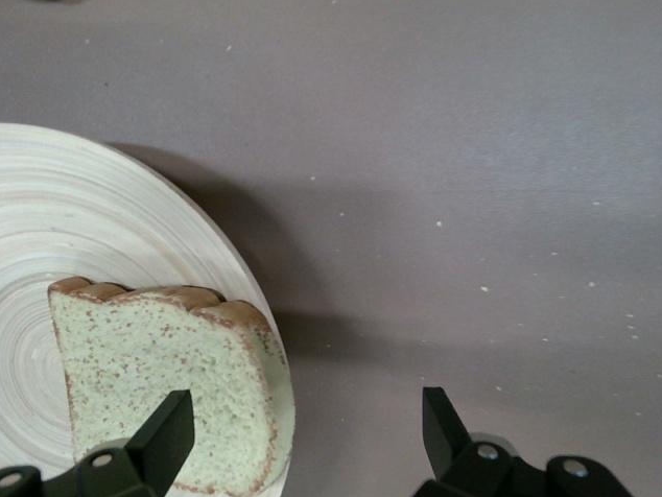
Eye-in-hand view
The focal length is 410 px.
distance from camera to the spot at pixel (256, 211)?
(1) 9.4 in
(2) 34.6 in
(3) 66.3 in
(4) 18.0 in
1
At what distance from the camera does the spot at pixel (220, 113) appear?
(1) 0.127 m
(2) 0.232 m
2
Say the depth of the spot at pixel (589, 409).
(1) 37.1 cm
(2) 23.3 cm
2
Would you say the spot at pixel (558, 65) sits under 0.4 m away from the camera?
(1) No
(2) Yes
2
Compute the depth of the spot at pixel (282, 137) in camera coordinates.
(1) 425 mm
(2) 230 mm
2
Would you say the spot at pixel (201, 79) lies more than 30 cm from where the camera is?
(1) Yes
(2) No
2
